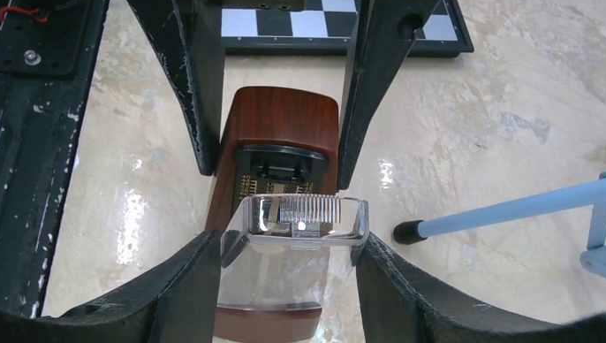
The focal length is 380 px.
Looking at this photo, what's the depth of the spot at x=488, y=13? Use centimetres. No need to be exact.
Roughly 48 cm from the viewpoint.

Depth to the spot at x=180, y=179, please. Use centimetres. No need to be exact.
I'd say 33 cm.

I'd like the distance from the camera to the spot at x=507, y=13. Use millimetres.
Roughly 484 mm from the viewpoint.

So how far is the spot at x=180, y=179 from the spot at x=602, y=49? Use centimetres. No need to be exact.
That's roughly 52 cm.

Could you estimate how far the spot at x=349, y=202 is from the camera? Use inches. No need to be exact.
The depth is 5 in.

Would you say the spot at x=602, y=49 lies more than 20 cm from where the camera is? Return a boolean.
True

